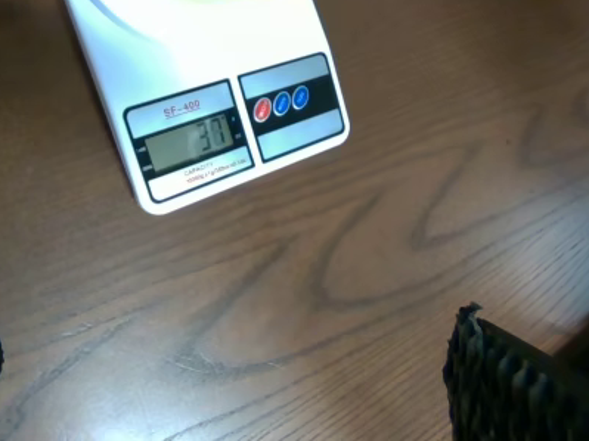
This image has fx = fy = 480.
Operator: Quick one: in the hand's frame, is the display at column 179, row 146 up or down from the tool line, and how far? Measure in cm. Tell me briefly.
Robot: Move 3.4 centimetres down.
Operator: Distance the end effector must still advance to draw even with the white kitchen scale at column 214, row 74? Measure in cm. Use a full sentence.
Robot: Only counting the approach direction, the white kitchen scale at column 214, row 74 is forward of the fingertip plane by 20.9 centimetres.
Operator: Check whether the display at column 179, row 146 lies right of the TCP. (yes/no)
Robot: No.
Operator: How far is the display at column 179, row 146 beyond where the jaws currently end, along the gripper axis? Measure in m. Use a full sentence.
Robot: The approach-axis offset between the TCP and the display at column 179, row 146 is 0.182 metres.
